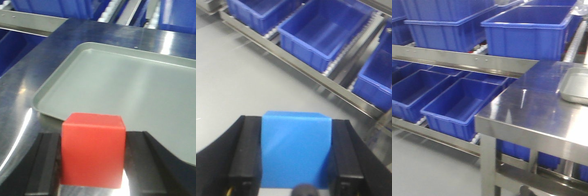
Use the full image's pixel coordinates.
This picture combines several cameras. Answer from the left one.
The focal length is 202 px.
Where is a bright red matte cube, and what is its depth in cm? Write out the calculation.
Pixel: (93, 149)
Edges: (61, 147), (124, 152)
Span in pixels = sqrt((124 - 61)**2 + (152 - 147)**2) = 63 px
Physical span ~ 3.2 cm
Distance from the camera = focal length * physical span / span in pixels = 202 * 3.2 / 63 = 10.3 cm
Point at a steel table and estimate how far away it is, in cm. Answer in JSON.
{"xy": [11, 110], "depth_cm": 38.3}
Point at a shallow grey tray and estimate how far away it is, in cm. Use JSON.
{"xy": [141, 90], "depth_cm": 38.5}
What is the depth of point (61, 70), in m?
0.442
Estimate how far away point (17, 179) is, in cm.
7.5
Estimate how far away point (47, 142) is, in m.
0.099
